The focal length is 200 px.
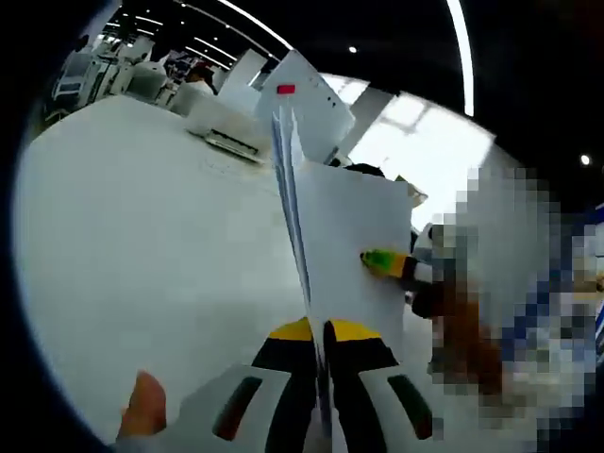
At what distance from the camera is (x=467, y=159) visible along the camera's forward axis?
2.04m

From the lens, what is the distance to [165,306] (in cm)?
12.5

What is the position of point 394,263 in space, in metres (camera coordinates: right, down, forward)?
(0.080, 0.036, 0.194)

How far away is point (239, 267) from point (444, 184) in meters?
2.77

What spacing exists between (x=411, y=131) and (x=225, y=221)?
314.3 cm

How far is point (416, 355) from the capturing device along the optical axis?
0.30 m

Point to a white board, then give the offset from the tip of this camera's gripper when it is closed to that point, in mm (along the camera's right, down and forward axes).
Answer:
(302, 99), offset (-93, -875, 951)

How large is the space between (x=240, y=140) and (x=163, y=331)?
2.559ft

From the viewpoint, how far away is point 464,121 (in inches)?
80.58

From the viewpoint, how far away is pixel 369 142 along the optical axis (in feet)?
9.72

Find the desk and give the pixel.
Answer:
(132, 255)

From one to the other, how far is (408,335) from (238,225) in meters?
0.40

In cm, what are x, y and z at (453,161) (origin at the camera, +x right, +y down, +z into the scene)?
(187.3, -92.7, 217.1)

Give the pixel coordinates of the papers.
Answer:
[344, 255]

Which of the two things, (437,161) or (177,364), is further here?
(437,161)

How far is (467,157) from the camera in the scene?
2.04m

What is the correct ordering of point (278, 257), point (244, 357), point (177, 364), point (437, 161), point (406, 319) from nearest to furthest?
1. point (177, 364)
2. point (244, 357)
3. point (278, 257)
4. point (406, 319)
5. point (437, 161)

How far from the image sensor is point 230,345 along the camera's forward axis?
14.1 cm

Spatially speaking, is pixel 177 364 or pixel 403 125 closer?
pixel 177 364

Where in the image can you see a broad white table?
[142,274]

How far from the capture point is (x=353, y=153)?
3.11 metres
